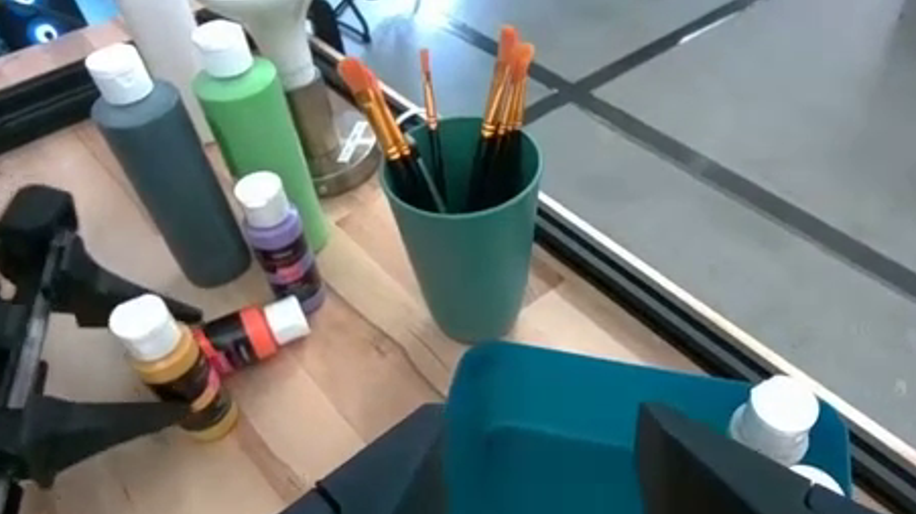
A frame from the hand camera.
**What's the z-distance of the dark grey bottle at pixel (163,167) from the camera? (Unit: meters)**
0.396

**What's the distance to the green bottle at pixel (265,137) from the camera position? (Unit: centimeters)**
40.2

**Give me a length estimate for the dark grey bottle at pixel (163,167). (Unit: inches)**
6.4

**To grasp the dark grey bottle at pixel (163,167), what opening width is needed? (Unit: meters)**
0.046

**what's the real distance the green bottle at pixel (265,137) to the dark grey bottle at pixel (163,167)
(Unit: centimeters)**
6.3

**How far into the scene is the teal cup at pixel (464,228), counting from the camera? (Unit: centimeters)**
32.7

